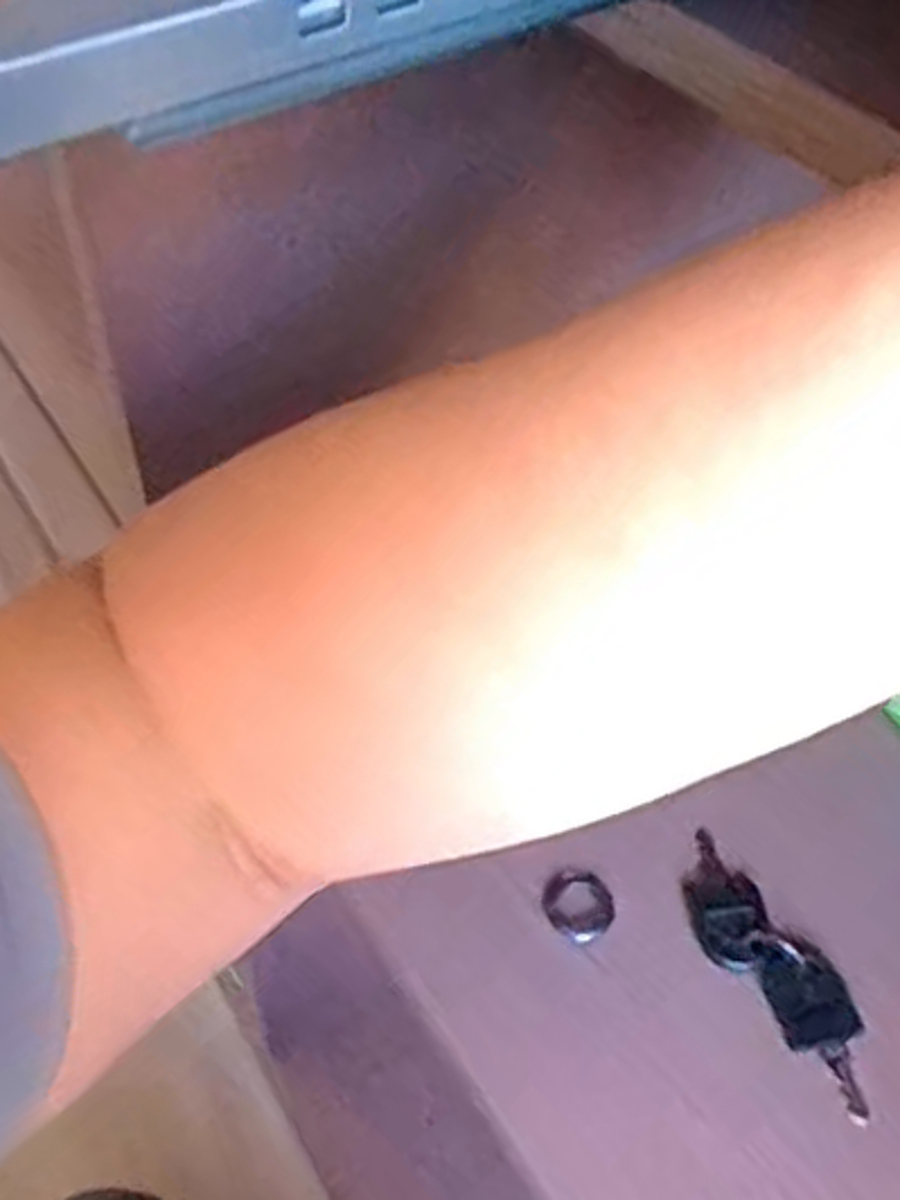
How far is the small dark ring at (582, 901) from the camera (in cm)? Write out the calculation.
Edges: (577, 867), (577, 945)
Real size ≈ 2.6 cm
Size in the image = 945 - 867 = 78 px
Focal length ≈ 1260 px
Depth = focal length × real size / size in the image = 1260 × 2.6 / 78 = 42.0 cm
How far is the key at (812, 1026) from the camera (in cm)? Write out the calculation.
Edges: (775, 927), (867, 1123)
Real size ≈ 6.7 cm
Size in the image = √((867 - 775)² + (1123 - 927)²) = 217 px
Depth = focal length × real size / size in the image = 1260 × 6.7 / 217 = 38.9 cm
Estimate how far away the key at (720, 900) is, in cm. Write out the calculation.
Edges: (696, 830), (749, 970)
Real size ≈ 5.0 cm
Size in the image = √((749 - 696)² + (970 - 830)²) = 150 px
Depth = focal length × real size / size in the image = 1260 × 5.0 / 150 = 42.0 cm
